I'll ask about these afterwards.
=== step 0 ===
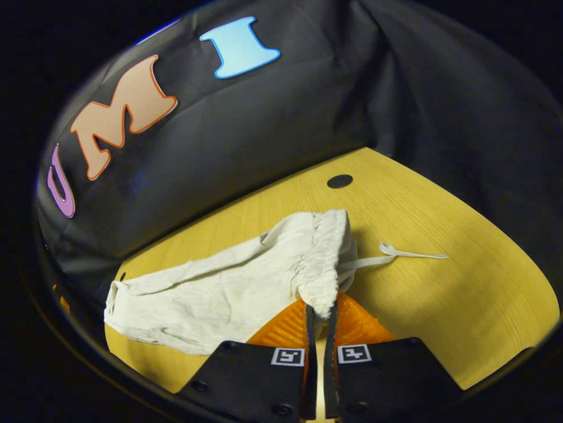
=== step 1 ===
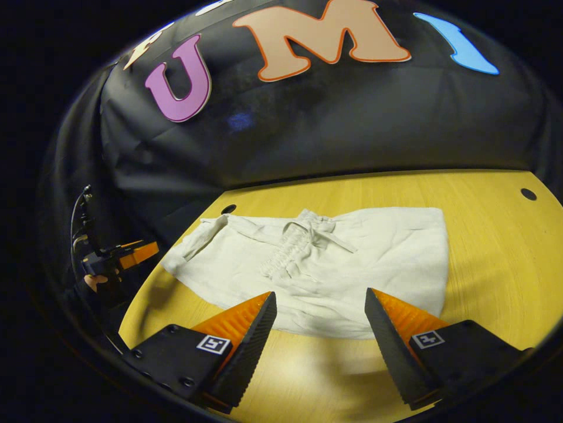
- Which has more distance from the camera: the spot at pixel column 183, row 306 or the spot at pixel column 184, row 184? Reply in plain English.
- The spot at pixel column 184, row 184 is the farther one.
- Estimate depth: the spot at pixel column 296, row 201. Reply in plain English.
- Estimated at 49.8 cm.
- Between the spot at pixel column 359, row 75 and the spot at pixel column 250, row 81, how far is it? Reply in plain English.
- approx 25.5 cm
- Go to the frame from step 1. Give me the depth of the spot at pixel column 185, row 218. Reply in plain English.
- Depth: 78.7 cm.
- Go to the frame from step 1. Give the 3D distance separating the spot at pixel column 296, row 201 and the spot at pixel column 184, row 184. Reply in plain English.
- Roughly 46.3 cm.
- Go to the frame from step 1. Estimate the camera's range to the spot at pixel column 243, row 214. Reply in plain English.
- Looks like 55.5 cm.
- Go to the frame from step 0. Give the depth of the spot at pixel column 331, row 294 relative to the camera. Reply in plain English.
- Depth: 11.5 cm.
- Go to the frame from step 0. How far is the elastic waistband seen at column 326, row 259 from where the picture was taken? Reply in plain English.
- Maybe 15.3 cm.
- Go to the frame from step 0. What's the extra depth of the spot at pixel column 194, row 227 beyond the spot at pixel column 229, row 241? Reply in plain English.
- Estimated 14.7 cm.
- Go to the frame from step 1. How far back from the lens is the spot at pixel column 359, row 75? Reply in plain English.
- Around 28.7 cm.
